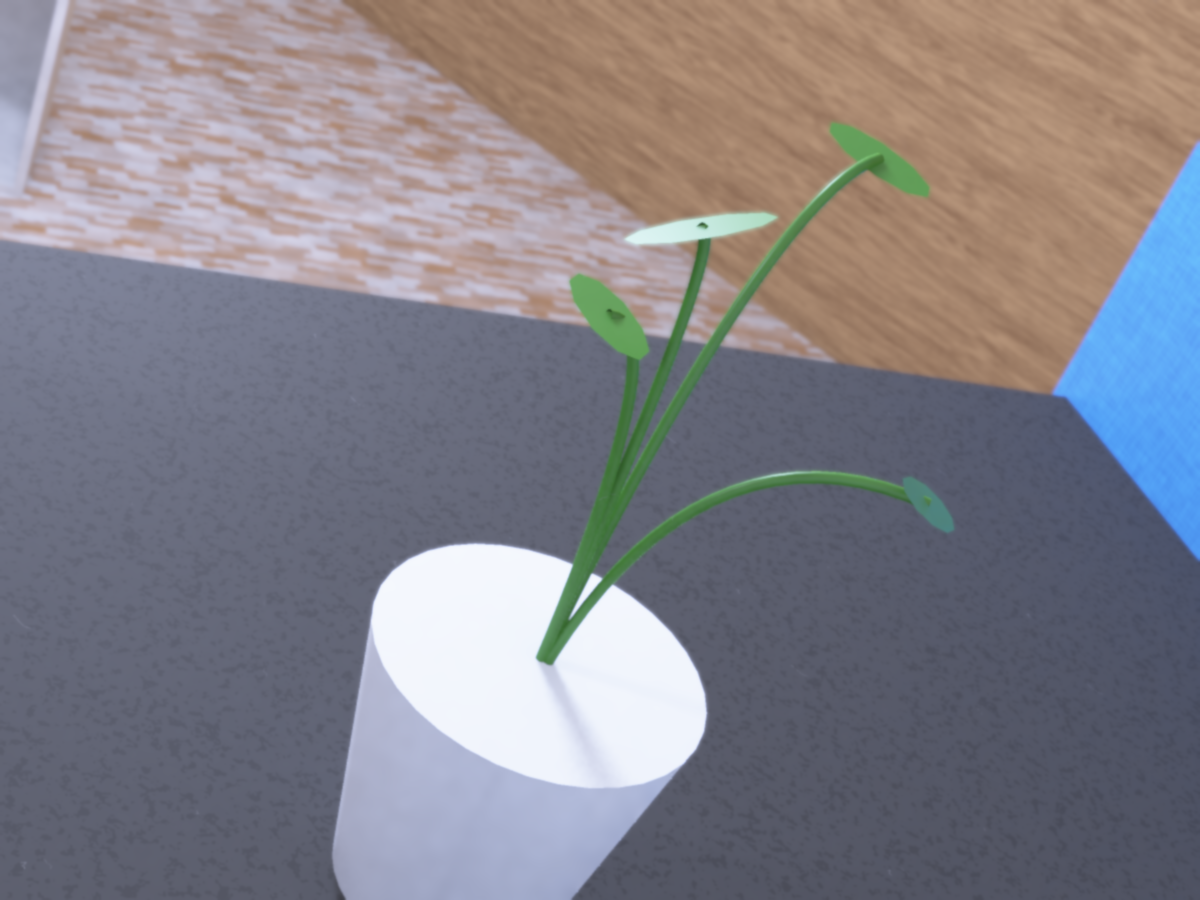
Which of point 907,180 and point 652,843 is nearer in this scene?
point 907,180

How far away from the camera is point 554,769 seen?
0.631 m

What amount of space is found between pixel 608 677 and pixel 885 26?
243.5cm

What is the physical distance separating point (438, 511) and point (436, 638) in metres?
0.256

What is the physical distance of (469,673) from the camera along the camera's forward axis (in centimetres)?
65.5

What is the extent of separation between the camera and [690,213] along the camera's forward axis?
10.696 feet

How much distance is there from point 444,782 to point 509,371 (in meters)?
0.430

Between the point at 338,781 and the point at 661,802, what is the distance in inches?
5.39

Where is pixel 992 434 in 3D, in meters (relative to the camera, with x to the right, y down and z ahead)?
(0.234, -0.009, 1.187)

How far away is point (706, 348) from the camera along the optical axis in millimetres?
625

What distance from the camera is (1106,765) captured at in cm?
94.5

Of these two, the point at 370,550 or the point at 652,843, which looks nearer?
the point at 652,843

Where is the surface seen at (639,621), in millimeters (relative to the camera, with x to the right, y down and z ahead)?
(14, 61, 713)

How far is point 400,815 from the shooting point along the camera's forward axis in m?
0.659

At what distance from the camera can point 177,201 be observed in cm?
281.3

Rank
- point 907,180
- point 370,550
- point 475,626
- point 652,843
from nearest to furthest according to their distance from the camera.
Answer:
point 907,180 < point 475,626 < point 652,843 < point 370,550

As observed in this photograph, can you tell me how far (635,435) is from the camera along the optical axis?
624mm

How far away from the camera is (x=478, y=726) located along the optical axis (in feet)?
2.083

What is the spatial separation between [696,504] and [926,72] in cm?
242.8

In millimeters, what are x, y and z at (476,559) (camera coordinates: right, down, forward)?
(-44, 39, 708)

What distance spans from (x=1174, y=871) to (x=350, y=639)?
15.15 inches

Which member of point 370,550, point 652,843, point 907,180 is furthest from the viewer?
point 370,550
